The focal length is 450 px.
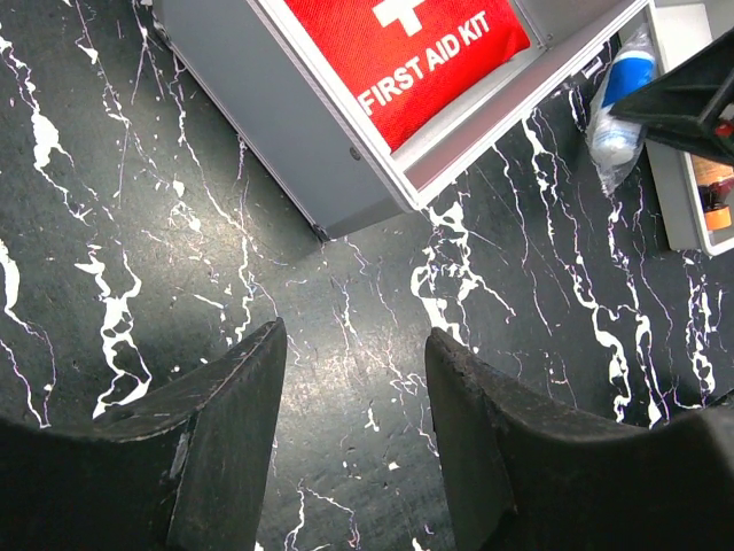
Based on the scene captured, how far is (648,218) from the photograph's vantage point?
1.293 feet

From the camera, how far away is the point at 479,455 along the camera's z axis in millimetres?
81

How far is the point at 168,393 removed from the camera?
8.9 cm

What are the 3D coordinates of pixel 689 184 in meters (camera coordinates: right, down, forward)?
(0.272, -0.078, 0.365)

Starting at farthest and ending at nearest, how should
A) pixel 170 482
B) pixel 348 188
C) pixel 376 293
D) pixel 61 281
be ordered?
pixel 376 293, pixel 61 281, pixel 348 188, pixel 170 482

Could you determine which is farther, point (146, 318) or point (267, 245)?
point (267, 245)

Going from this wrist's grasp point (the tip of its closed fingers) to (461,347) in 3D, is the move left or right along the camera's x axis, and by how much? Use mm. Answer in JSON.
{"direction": "right", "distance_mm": 30}

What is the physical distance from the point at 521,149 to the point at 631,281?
15.4 cm

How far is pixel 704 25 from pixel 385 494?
520mm

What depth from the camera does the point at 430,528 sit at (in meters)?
0.302

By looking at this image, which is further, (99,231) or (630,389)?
(630,389)

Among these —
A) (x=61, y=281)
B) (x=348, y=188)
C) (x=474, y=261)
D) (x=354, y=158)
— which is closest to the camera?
(x=354, y=158)

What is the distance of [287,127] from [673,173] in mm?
344

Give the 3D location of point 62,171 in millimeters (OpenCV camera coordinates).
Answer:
(-155, -56, 232)

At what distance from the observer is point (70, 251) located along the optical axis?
0.760 ft

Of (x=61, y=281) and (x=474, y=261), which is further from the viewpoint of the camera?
(x=474, y=261)

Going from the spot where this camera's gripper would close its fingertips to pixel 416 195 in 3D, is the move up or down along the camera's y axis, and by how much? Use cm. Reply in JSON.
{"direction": "up", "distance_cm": 5.1}

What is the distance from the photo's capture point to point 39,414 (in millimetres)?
224

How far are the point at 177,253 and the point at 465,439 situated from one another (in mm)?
206

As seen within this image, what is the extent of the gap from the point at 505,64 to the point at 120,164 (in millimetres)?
280

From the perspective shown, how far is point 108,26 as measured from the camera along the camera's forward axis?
0.797ft

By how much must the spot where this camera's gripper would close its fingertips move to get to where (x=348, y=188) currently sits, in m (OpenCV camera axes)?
(-0.003, -0.060, 0.056)

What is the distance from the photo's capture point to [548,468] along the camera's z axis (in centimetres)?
5.2

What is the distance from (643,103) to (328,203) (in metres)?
0.245

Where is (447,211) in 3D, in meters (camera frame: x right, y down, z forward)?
(0.063, -0.047, 0.318)

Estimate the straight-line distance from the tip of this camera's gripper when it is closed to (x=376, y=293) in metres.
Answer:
0.147

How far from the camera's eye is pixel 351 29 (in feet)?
0.827
